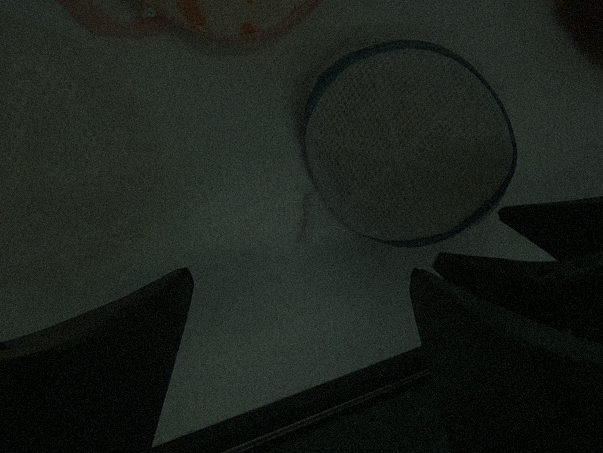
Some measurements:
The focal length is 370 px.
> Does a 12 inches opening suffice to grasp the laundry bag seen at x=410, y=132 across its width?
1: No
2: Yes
2
